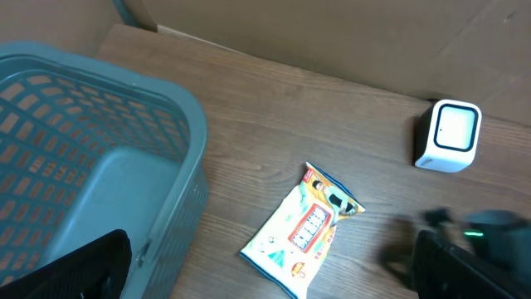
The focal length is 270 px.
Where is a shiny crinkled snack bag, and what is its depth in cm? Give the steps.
Pixel: (286, 249)
Edge pixels: (269, 278), (340, 184)
Size in the image = sqrt((340 - 269)^2 + (278 - 184)^2) = 118 px
Physical size ≈ 22.0 cm
Distance from the camera = focal length * physical size / size in the image = 270 * 22.0 / 118 = 50.3 cm
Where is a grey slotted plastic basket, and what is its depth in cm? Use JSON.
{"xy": [104, 125], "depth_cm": 45.0}
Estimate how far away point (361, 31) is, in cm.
50.8
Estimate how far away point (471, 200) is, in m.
0.53
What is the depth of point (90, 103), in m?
0.38
